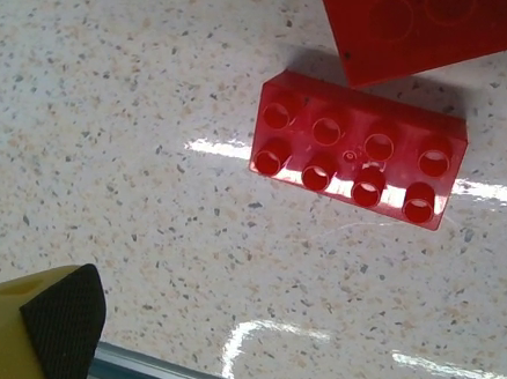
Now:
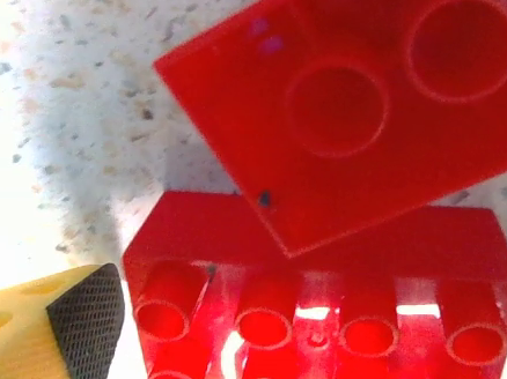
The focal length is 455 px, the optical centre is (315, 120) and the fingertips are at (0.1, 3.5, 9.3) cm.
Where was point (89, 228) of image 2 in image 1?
[233, 86]
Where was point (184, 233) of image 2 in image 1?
[296, 83]
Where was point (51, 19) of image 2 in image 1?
out of view
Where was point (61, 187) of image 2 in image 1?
[228, 57]
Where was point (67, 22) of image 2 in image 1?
out of view
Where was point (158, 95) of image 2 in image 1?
[298, 13]
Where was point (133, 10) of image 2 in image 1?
out of view
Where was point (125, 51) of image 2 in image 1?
out of view
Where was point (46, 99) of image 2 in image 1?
[239, 5]
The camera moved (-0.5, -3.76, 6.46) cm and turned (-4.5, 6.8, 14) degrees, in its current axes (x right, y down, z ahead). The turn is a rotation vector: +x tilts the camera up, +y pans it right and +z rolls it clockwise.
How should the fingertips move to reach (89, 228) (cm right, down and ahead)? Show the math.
Match in image 1: (233, 86)
Lens distortion: small
Corrected for the turn = (233, 86) rotated by (4.5, -6.8, -14) degrees = (165, 77)
Shift in y = 77 - 228 = -151 px
Pixels from centre = 77 - 120 = -43 px
Depth = (focal length * move down - pixels from centre * move ahead) / shift = (455 * (-3.76) - (-43) * 6.46) / (-151) = (-1710.8 - (-277.78)) / (-151) = -1433.02 / (-151) = 9.5 cm
Right of the camera = (x - centre x) * depth / focal length = (89 - 315) * 9.5 / 455 = -4.7 cm
Down from the camera = (y - centre y) * depth / focal length = (228 - 120) * 9.5 / 455 = 2.3 cm
Offset = (right, down, depth) - fingertips = (-4.7, 2.3, 9.5) - (0.1, 3.5, 9.3) = (-4.8, -1.2, 0.2) cm
Would the fingertips close on that exact spot? maybe
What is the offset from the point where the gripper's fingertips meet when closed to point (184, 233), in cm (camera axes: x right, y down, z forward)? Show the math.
Match in image 1: (296, 83)
Lens distortion: small
Corrected for the turn = (296, 83) rotated by (4.5, -6.8, -14) degrees = (228, 59)
Shift in y = 59 - 233 = -174 px
Pixels from centre = 59 - 120 = -61 px
Depth = (focal length * move down - pixels from centre * move ahead) / shift = (455 * (-3.76) - (-61) * 6.46) / (-174) = (-1710.8 - (-394.06)) / (-174) = -1316.74 / (-174) = 7.6 cm
Right of the camera = (x - centre x) * depth / focal length = (184 - 315) * 7.6 / 455 = -2.2 cm
Down from the camera = (y - centre y) * depth / focal length = (233 - 120) * 7.6 / 455 = 1.9 cm
Offset = (right, down, depth) - fingertips = (-2.2, 1.9, 7.6) - (0.1, 3.5, 9.3) = (-2.3, -1.6, -1.7) cm
Would the fingertips close on that exact spot? no
